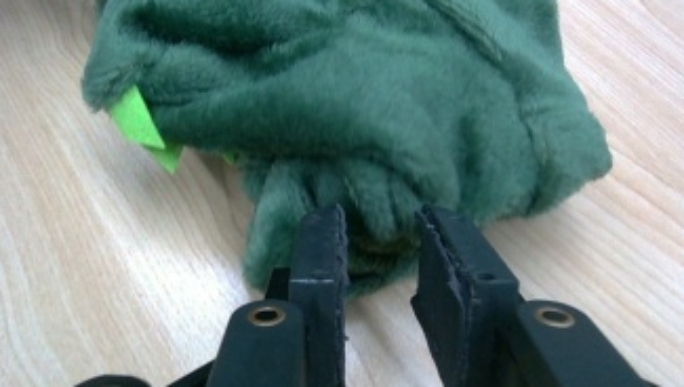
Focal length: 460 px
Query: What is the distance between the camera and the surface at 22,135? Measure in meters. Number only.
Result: 0.153
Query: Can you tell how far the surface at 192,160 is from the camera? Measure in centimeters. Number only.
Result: 15.6
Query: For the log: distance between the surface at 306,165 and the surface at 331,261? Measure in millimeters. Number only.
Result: 43
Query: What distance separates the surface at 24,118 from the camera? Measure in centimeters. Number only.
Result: 15.7
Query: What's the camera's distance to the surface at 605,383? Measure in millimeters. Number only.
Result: 54
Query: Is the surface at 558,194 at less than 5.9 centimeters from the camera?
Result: no
